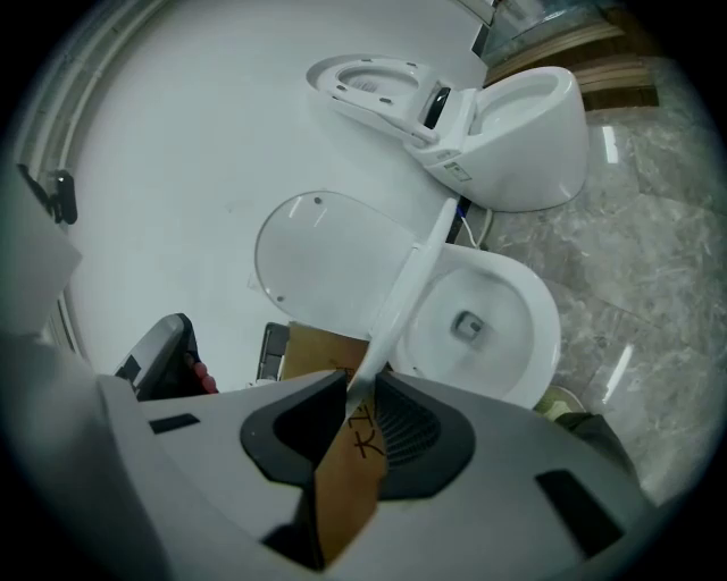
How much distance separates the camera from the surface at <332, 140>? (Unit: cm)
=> 56.2
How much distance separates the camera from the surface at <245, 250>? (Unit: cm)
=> 61.0
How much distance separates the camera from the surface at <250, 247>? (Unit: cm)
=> 61.3
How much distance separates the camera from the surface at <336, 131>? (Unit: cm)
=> 55.2
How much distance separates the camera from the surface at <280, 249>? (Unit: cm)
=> 39.2
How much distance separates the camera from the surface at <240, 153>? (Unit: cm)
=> 48.1
